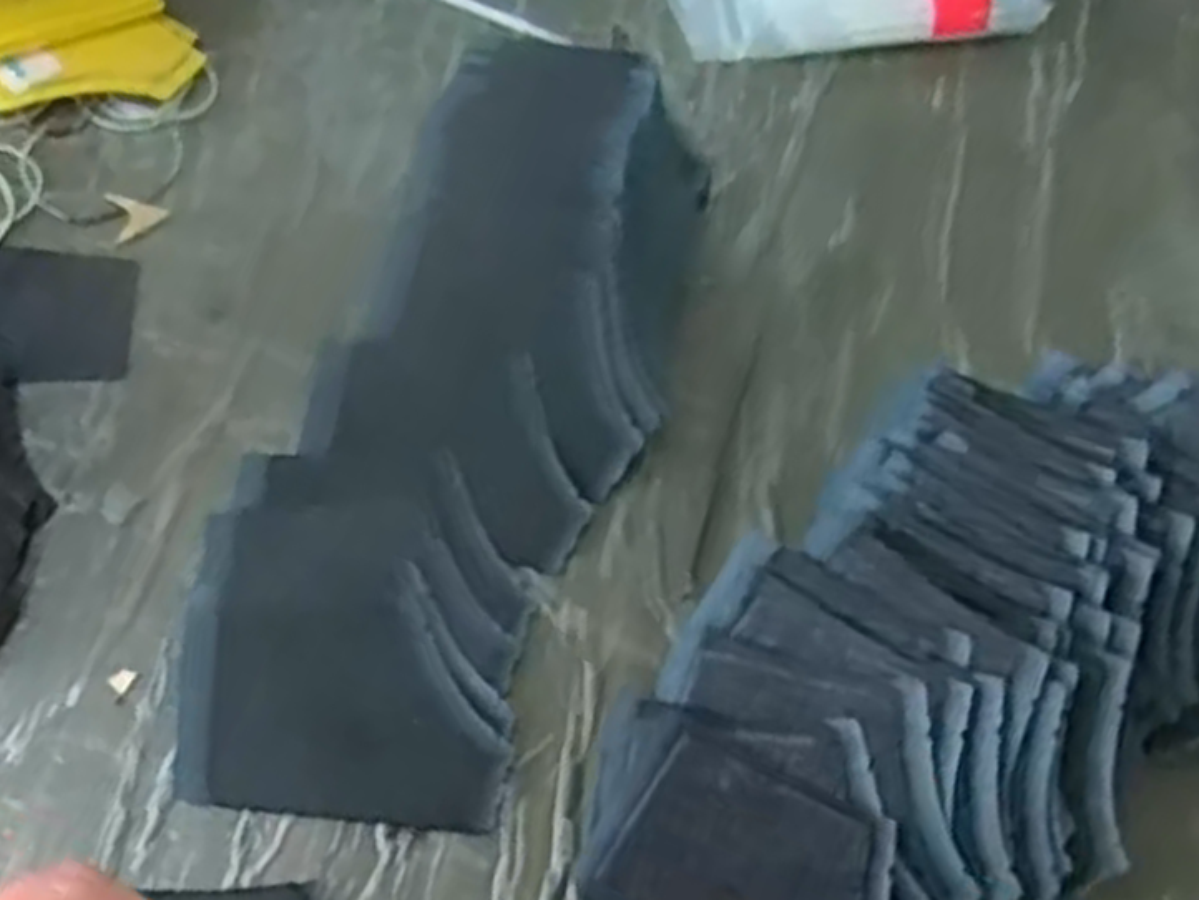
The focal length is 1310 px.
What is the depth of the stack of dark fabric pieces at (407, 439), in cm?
45.6
